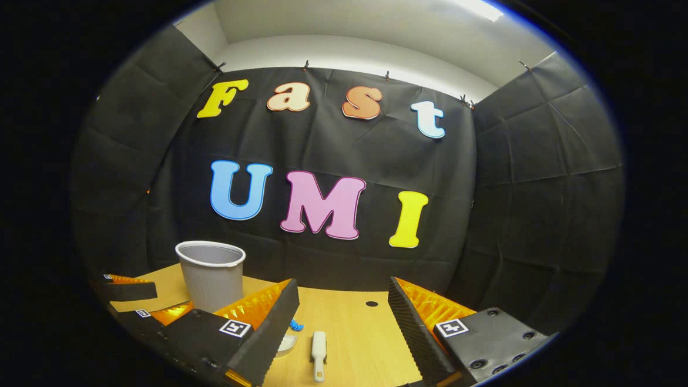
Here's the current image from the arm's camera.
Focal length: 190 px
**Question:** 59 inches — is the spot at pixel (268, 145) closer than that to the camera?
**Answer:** Yes

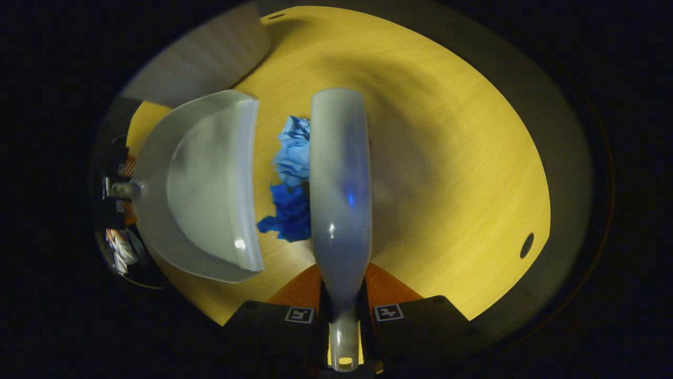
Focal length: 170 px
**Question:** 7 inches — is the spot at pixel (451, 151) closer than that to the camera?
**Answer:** Yes

